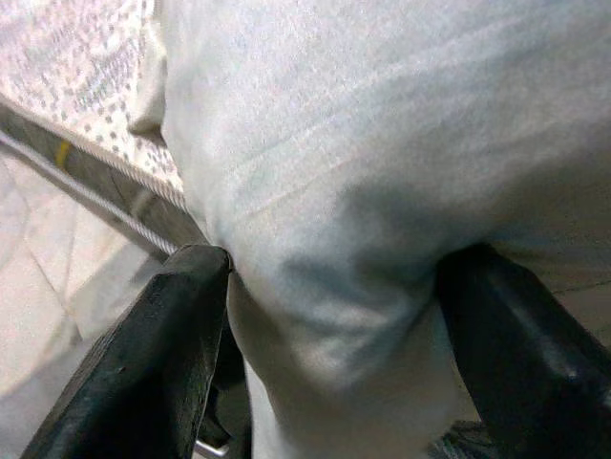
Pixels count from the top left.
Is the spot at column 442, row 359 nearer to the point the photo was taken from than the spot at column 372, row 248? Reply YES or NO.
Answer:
NO
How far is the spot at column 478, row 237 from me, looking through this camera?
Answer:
7.5 centimeters
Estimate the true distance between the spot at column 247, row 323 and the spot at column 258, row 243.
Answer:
2.6 centimeters
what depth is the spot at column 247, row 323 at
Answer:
9.8 centimeters
